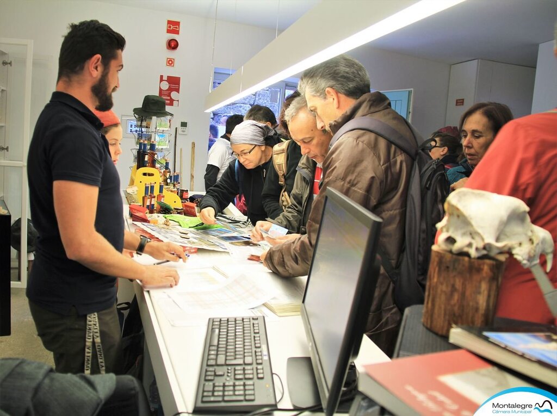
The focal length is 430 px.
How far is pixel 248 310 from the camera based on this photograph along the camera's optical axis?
1430 mm

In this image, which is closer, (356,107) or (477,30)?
(356,107)

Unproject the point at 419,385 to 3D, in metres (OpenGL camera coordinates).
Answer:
(0.18, -0.23, -0.55)

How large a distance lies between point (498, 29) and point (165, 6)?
14.2 ft

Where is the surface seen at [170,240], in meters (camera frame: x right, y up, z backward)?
(-0.55, -0.16, -2.17)

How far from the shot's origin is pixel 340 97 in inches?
68.8

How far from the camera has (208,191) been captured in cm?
322

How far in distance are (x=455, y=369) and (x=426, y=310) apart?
18cm

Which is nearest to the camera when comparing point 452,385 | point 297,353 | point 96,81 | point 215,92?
point 452,385

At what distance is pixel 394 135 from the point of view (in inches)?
56.7

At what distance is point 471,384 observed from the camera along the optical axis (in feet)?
1.86

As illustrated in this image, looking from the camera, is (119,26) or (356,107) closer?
(356,107)

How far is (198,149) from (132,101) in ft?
3.67

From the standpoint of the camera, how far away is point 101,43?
1.39m

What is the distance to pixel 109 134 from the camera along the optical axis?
248 cm

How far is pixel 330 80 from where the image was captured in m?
1.74

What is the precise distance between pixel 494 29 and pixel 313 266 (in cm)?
550

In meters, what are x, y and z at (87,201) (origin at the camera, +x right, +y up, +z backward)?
(-0.55, 0.02, -1.23)

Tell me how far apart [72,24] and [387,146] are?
1.16 m

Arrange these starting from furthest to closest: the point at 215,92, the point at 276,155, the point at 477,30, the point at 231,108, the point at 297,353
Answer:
the point at 231,108, the point at 477,30, the point at 215,92, the point at 276,155, the point at 297,353

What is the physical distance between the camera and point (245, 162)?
3.01 meters

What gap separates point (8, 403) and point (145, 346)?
1.57 m

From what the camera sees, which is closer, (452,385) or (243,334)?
(452,385)
